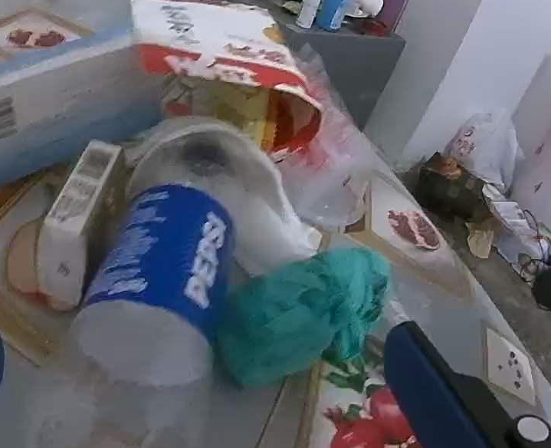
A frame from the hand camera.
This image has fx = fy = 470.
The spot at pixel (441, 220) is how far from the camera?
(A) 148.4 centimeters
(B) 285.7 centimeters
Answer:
A
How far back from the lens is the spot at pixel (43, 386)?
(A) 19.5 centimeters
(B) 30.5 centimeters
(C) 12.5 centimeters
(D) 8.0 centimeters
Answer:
A
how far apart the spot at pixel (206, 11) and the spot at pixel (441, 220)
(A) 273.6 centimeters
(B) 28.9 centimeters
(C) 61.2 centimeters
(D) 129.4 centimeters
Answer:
D
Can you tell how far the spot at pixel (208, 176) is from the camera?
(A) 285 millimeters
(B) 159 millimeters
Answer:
A
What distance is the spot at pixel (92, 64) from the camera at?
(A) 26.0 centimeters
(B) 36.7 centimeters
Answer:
A
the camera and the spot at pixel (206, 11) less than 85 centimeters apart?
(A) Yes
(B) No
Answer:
A
